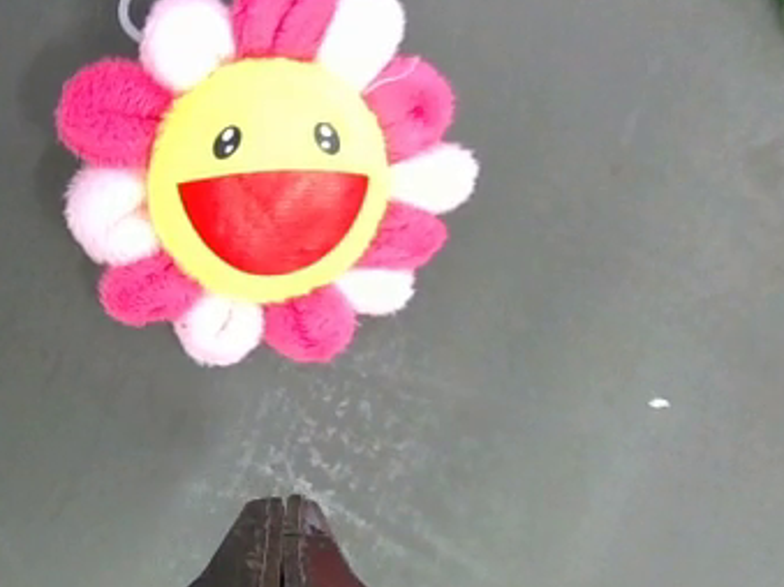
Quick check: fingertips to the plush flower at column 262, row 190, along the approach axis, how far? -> I'd say 3.6 cm.
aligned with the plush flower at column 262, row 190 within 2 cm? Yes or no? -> No
